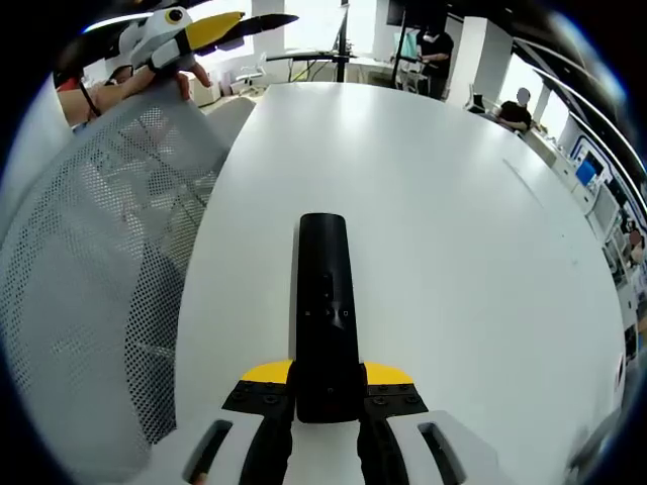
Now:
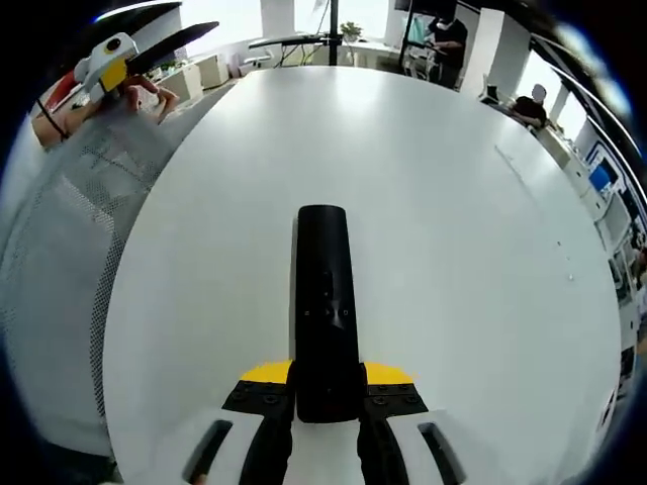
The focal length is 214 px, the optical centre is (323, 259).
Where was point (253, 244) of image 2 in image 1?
[377, 241]
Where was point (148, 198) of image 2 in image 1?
[211, 196]
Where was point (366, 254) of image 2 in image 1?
[461, 247]
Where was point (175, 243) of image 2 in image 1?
[281, 242]
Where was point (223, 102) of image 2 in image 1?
[261, 111]
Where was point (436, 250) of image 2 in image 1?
[496, 243]
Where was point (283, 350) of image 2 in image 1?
[433, 328]
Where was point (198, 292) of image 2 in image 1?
hidden
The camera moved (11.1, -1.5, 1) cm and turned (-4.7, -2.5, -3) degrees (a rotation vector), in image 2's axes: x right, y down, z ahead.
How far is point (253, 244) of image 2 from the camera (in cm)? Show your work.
In image 1: (377, 241)
Lens distortion: small
With the camera's turn undone = (377, 241) rotated by (4.7, 2.5, 3) degrees = (389, 226)
Shift in x = 389 - 253 = 136 px
Pixels from centre = 389 - 323 = 66 px
Depth = (focal length · move right - pixels from centre · move ahead) / shift = (214 · 11.1 - 66 · 1) / 136 = (2375.4 - 66) / 136 = 2309.4 / 136 = 17.0 cm
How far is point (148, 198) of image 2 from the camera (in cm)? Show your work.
In image 1: (211, 196)
Lens distortion: too large to triangulate
Estimated depth ≈ 19.2 cm
